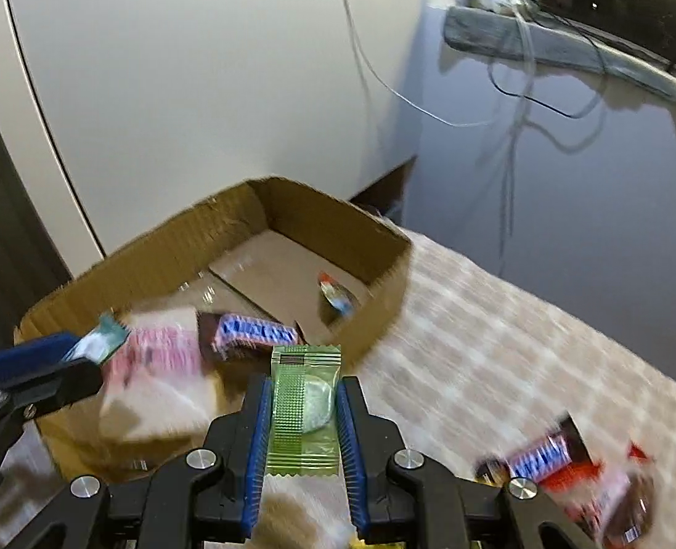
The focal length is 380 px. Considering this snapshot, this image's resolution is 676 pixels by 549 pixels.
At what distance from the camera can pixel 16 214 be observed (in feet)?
1.06

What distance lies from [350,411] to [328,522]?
130mm

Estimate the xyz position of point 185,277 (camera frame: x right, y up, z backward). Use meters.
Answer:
(-0.132, -0.002, -0.312)

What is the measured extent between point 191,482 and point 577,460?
0.23 m

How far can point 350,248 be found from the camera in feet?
1.00

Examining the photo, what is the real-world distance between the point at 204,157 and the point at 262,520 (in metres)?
0.35

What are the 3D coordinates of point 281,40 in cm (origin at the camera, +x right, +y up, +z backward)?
(-5.9, 27.6, -38.3)

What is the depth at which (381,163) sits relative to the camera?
2.221 ft

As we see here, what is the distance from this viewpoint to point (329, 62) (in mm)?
460

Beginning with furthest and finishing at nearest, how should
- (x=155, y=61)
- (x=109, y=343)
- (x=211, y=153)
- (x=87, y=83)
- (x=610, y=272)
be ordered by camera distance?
(x=610, y=272), (x=211, y=153), (x=155, y=61), (x=87, y=83), (x=109, y=343)

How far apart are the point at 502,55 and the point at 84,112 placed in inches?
23.83

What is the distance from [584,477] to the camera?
0.553 feet

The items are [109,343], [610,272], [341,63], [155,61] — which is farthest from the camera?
[610,272]

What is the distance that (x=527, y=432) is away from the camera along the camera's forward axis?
0.707 feet

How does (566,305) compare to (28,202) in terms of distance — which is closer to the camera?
(28,202)

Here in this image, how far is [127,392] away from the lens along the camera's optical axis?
0.638 feet

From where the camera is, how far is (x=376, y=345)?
271mm

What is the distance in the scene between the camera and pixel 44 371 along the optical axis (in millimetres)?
113

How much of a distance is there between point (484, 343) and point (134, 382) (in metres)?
0.24

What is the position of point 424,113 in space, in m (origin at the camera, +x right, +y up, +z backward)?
(0.177, 0.320, -0.698)

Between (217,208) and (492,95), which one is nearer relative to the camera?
(217,208)

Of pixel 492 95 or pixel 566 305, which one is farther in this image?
pixel 566 305

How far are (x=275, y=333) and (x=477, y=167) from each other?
0.60m
